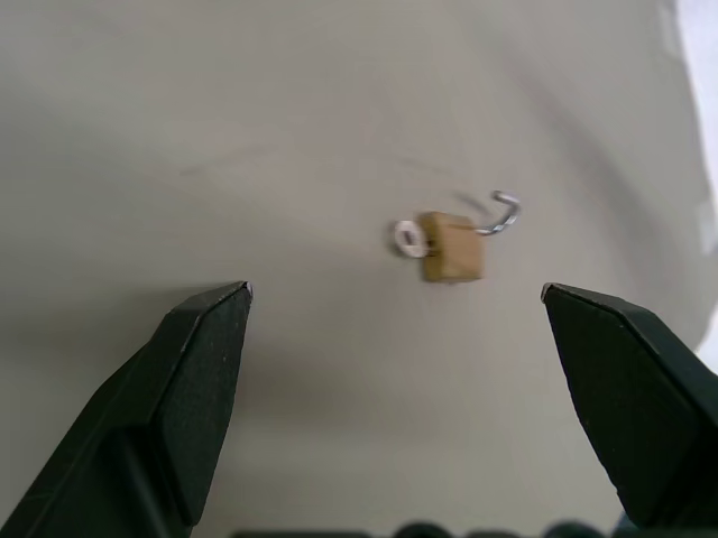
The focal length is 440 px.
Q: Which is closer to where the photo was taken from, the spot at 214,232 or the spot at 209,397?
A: The spot at 209,397.
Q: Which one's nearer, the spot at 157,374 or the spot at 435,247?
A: The spot at 157,374.
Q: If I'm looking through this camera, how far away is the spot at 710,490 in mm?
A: 59 mm.
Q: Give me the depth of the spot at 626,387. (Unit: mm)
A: 71 mm.
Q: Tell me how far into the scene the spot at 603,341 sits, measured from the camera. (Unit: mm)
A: 78 mm.
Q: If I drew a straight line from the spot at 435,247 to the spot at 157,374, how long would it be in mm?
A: 104 mm.
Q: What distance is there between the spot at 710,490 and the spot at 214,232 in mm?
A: 97 mm.
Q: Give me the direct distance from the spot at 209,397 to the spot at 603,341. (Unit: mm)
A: 70 mm.
